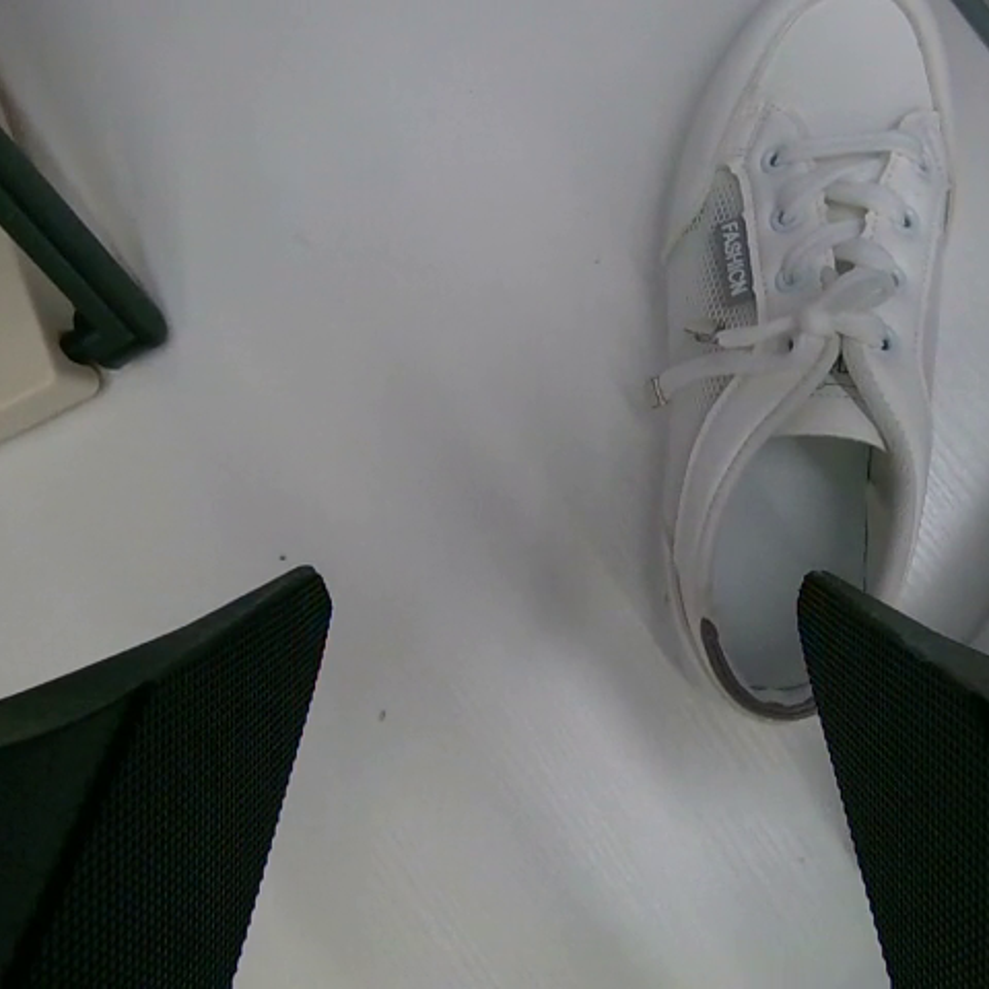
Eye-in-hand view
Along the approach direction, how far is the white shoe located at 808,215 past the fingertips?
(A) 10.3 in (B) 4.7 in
B
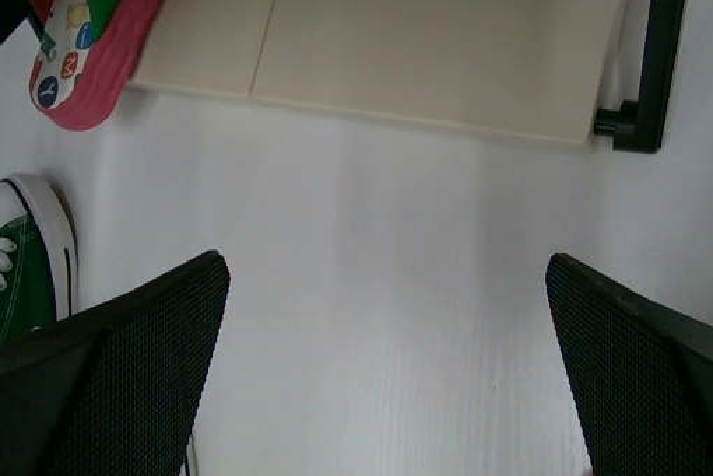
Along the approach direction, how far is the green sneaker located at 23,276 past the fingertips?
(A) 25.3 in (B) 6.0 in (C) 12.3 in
B
